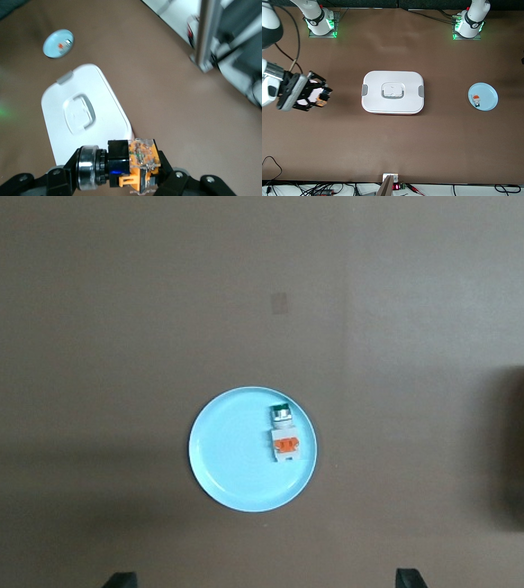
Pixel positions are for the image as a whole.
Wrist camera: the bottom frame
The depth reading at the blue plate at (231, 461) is 64.4 centimetres.
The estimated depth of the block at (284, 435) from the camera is 61.2 centimetres.
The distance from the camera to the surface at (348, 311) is 62.7 centimetres.
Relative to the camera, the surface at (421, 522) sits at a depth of 63.6 centimetres.
